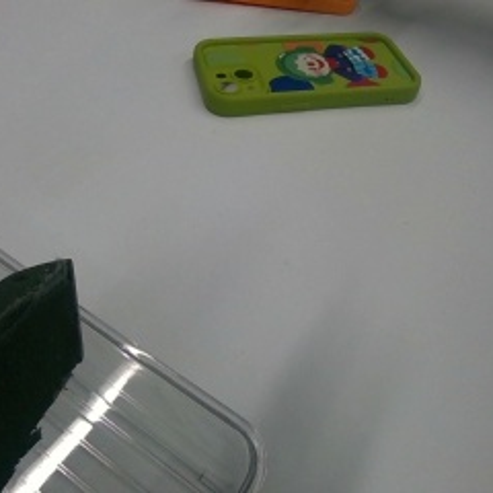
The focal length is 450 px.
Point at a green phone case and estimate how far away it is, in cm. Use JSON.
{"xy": [274, 74], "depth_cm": 29.2}
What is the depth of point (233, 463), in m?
0.156
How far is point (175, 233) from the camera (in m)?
0.217
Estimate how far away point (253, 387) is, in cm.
17.4
